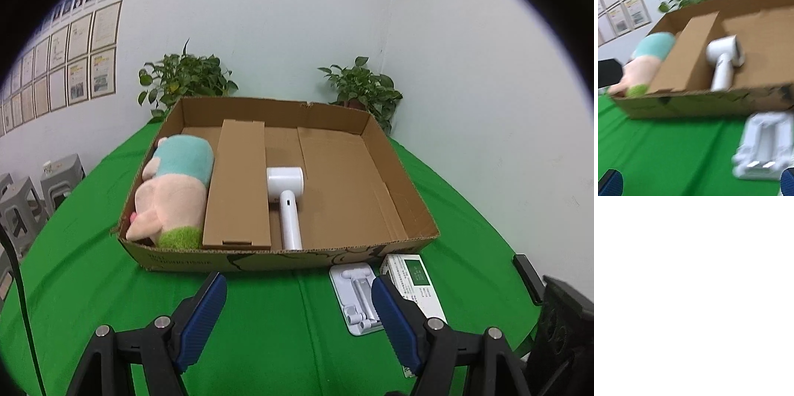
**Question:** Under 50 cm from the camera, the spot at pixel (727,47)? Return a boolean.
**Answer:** true

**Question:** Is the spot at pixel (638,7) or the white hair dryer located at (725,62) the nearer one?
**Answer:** the white hair dryer located at (725,62)

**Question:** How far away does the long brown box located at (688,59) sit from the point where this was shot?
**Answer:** about 35.5 cm

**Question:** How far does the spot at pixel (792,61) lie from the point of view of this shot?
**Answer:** about 33.1 cm

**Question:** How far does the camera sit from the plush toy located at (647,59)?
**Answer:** about 38.2 cm

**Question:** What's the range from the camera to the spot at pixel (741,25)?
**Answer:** about 47.3 cm

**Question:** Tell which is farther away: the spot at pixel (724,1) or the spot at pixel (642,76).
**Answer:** the spot at pixel (724,1)

